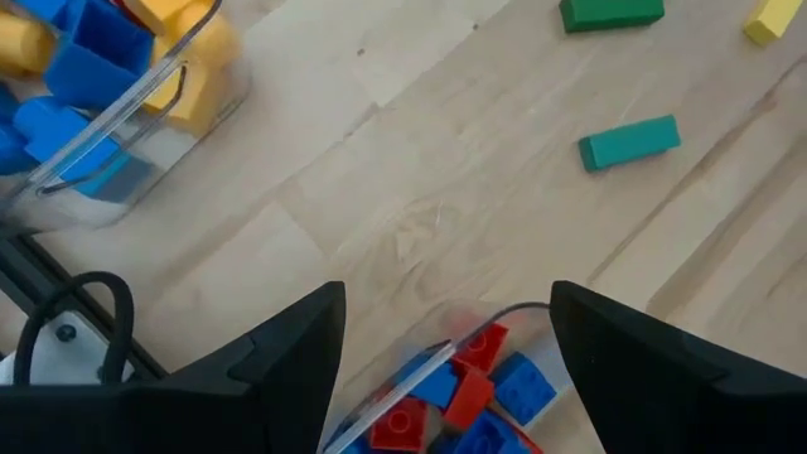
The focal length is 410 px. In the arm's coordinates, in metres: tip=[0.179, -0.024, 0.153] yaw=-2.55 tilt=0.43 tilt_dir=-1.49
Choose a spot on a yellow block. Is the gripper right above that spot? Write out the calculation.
Yellow block: at (766, 24)
Where the gripper would land: (368, 267)
Offset right in the image ~ 0.308 m
Offset up in the image ~ 0.184 m
Image right, in the arm's axes = (cos(yaw), sin(yaw)) = (cos(-2.55), sin(-2.55)) = (-0.830, -0.558)
Image up, in the arm's axes = (-sin(yaw), cos(yaw)) = (0.558, -0.830)
Move = offset right * image right + offset up * image up = 0.308 * (-0.830, -0.558) + 0.184 * (0.558, -0.830) = (-0.153, -0.325) m
New position = tip + move = (0.179, -0.024) + (-0.153, -0.325) = (0.026, -0.349) m
Distance to move = sqrt((-0.153)**2 + (-0.325)**2) = 0.359 m
Lined up (within 0.02 m)? 0.359 >= 0.02, so no
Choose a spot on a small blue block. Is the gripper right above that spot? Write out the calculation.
Small blue block: at (525, 392)
Where the gripper would land: (368, 267)
Offset right in the image ~ 0.097 m
Offset up in the image ~ -0.081 m
Image right, in the arm's axes = (cos(yaw), sin(yaw)) = (cos(-2.55), sin(-2.55)) = (-0.830, -0.558)
Image up, in the arm's axes = (-sin(yaw), cos(yaw)) = (0.558, -0.830)
Move = offset right * image right + offset up * image up = 0.097 * (-0.830, -0.558) + (-0.081) * (0.558, -0.830) = (-0.126, 0.013) m
New position = tip + move = (0.179, -0.024) + (-0.126, 0.013) = (0.053, -0.011) m
Distance to move = sqrt((-0.126)**2 + 0.013**2) = 0.127 m
Lined up (within 0.02 m)? 0.127 >= 0.02, so no
